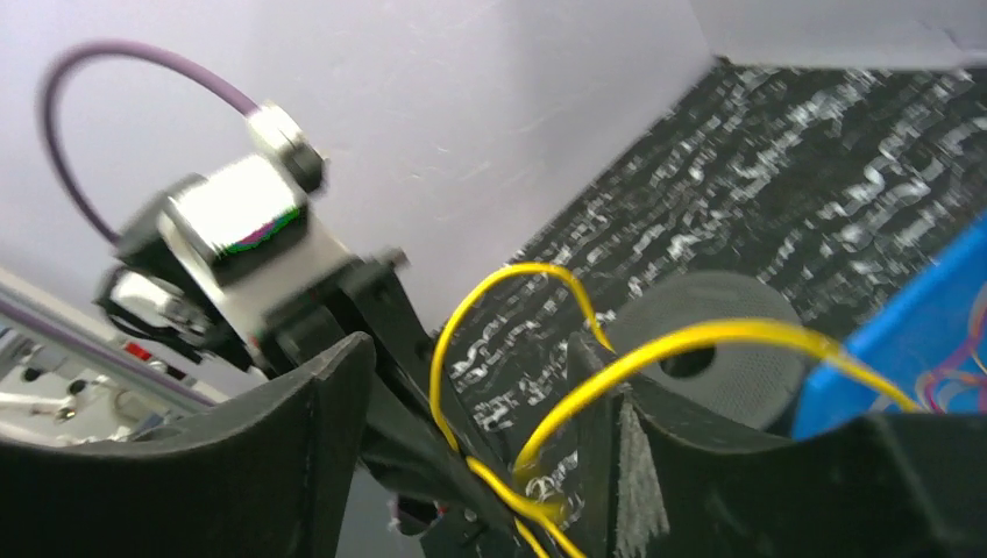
Can you say whether moving the gripper left would take it away from the blue bin @ (913, 334)?
A) Yes
B) No
A
If the gripper heads right from where it is now, is it moving away from the grey spool @ (738, 378)?
A) Yes
B) No
B
Would the fingertips go beyond being level with the blue bin @ (913, 334) if the gripper moved 23 centimeters the way it points?
A) Yes
B) No
A
